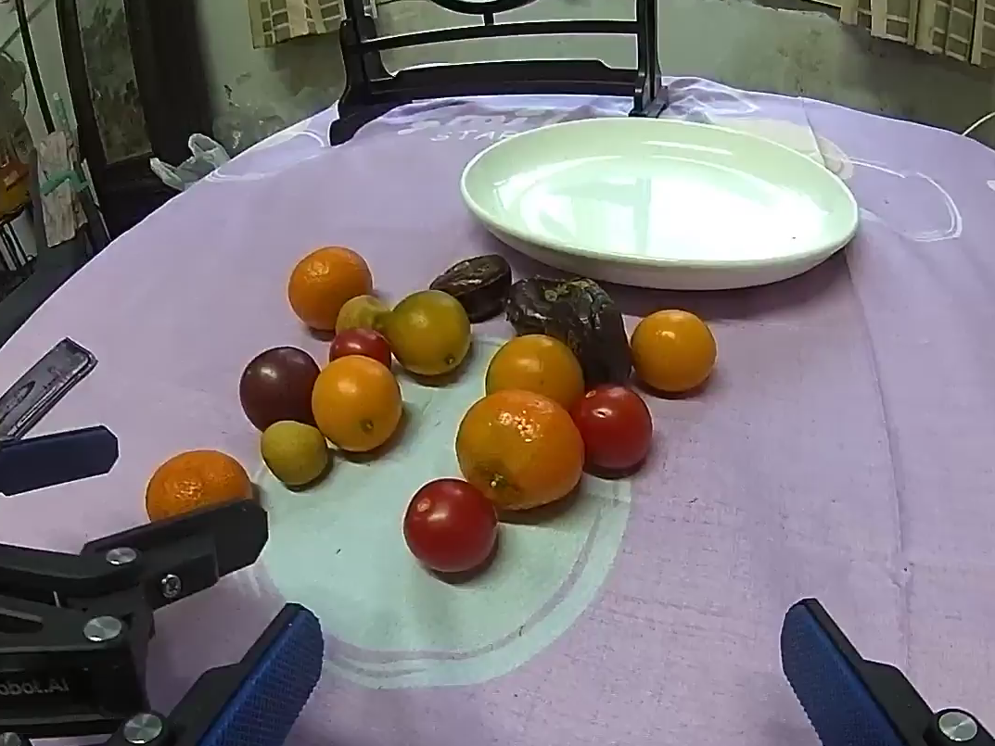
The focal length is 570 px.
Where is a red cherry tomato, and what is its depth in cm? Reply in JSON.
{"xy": [451, 524], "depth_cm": 17.1}
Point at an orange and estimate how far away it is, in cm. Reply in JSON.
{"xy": [517, 444], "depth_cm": 17.8}
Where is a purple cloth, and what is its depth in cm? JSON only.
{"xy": [940, 436], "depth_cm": 21.0}
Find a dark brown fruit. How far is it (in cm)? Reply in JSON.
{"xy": [580, 314], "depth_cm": 21.6}
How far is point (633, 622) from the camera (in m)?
0.171
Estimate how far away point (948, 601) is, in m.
0.160
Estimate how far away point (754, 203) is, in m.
0.356
